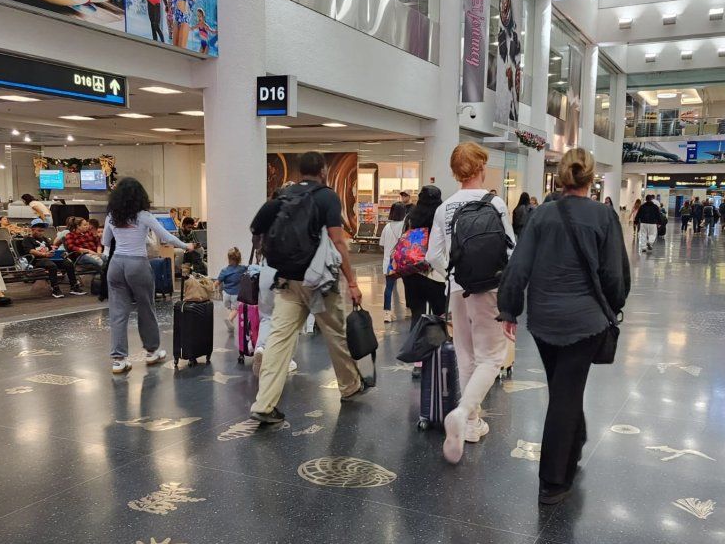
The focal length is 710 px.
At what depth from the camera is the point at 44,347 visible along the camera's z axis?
24.5ft

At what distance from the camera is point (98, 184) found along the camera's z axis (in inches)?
1050

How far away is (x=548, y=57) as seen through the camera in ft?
85.5

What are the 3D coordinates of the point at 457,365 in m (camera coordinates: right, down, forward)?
(0.63, 0.62, 4.68)

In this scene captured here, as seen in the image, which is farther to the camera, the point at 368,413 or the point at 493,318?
the point at 368,413

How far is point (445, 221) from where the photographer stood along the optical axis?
14.7 feet

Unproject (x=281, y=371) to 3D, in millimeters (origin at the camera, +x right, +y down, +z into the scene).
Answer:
(-561, 690, 4876)

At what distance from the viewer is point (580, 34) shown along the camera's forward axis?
1245 inches

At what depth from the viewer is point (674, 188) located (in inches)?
2402

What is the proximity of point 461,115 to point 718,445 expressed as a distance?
631 inches

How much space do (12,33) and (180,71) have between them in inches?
120

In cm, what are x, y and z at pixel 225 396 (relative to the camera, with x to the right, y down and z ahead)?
(-110, 101, 568)

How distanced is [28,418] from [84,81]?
599 centimetres

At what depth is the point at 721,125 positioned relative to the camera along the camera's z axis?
143ft

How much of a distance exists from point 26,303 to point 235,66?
489 cm

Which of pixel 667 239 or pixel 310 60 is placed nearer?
pixel 310 60

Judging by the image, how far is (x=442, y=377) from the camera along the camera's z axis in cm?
479

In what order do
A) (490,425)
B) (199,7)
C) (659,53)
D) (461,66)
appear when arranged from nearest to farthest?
(490,425) → (199,7) → (461,66) → (659,53)

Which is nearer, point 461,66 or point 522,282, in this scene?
point 522,282

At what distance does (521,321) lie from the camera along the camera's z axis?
9.44m

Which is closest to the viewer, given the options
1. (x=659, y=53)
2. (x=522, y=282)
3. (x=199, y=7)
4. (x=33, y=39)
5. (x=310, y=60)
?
(x=522, y=282)

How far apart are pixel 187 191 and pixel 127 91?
15.2 meters

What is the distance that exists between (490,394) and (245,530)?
9.61 ft
